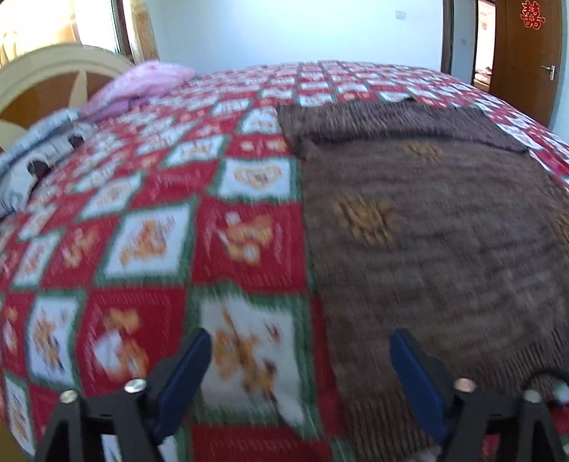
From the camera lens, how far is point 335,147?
0.305 m

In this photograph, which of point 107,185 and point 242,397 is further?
point 107,185

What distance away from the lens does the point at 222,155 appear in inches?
12.50

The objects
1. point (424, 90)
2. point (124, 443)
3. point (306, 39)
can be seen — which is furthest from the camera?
point (306, 39)

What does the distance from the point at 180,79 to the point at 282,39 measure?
122.3cm

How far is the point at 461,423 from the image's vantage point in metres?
0.042

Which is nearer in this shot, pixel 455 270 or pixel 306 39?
pixel 455 270

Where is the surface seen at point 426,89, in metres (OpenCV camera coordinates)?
(0.401, -0.428, 0.609)

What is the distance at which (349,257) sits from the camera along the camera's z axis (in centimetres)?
17.9

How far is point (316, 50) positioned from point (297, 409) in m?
2.408

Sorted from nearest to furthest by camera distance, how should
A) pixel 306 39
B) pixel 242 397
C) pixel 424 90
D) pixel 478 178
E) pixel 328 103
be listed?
1. pixel 242 397
2. pixel 478 178
3. pixel 328 103
4. pixel 424 90
5. pixel 306 39

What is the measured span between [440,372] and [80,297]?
244 mm

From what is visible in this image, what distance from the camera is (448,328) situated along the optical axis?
0.444 ft

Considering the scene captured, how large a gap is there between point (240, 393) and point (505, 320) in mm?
183

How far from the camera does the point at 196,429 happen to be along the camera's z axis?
0.368ft

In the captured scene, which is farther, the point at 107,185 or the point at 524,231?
the point at 107,185

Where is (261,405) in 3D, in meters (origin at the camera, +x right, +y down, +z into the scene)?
(-0.014, 0.095, 0.121)

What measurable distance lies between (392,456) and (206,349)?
0.112 m

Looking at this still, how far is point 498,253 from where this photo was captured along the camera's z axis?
0.542 ft

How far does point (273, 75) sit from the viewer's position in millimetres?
853

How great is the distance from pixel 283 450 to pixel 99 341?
0.142m

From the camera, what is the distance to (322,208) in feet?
0.703

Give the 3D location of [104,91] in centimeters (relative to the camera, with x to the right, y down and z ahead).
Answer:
(-86.1, -69.7, 91.3)
